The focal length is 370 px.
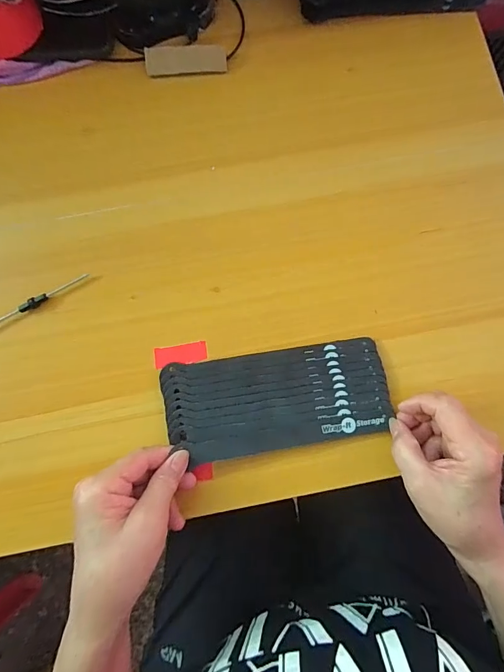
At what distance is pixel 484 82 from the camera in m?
0.333

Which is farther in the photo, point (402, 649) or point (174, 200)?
point (174, 200)

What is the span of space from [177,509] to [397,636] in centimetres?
18.5

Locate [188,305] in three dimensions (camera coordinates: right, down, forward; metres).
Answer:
(-0.060, -0.033, 0.364)

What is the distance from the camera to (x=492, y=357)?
0.342 metres

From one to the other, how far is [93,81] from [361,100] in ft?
0.948

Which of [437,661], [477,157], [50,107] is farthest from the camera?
[50,107]

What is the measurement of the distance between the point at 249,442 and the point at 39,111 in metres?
0.405

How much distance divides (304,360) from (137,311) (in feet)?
0.555

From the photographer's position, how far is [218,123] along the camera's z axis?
374 millimetres

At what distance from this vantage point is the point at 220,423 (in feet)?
1.132

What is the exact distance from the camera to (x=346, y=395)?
33.9 cm

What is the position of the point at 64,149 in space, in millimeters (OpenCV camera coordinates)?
(-198, -201, 389)

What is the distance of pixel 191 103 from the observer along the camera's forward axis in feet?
1.231

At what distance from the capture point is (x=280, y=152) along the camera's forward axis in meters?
0.367

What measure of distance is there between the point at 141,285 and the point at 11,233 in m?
0.147

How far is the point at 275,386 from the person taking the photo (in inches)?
13.60

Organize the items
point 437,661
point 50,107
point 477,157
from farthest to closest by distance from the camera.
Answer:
point 50,107 → point 477,157 → point 437,661

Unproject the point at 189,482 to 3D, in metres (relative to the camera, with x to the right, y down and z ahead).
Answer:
(-0.051, 0.122, 0.343)

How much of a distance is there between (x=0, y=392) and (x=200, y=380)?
19.8 centimetres

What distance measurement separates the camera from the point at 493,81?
33.2 cm

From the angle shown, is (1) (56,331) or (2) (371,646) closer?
(2) (371,646)
